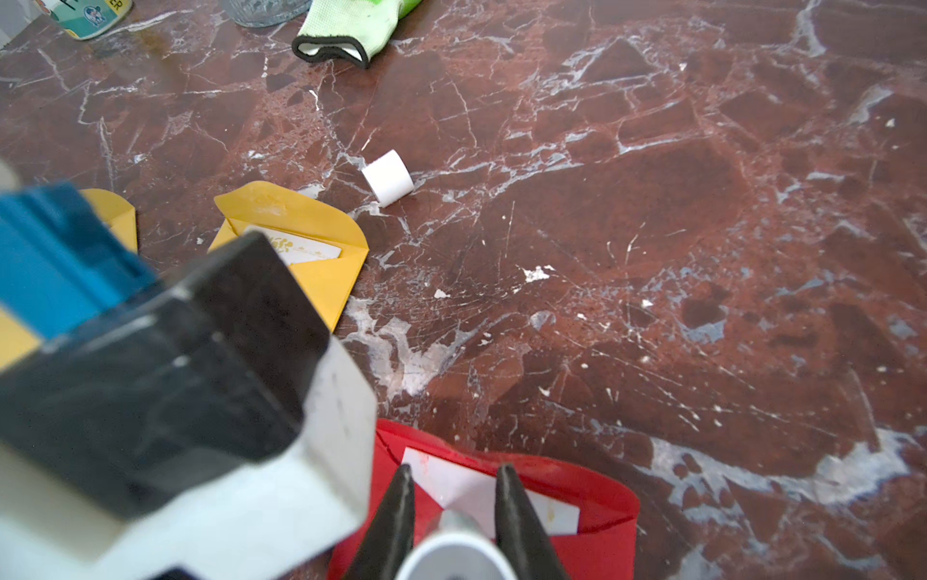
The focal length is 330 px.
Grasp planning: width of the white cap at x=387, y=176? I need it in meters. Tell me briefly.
The width of the white cap at x=387, y=176 is 0.022 meters.

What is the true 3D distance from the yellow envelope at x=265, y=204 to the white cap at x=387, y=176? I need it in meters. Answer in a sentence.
The segment joining the yellow envelope at x=265, y=204 and the white cap at x=387, y=176 has a length of 0.071 meters.

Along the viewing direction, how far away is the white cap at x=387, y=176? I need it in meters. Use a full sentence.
The distance from the camera to the white cap at x=387, y=176 comes out to 0.185 meters.

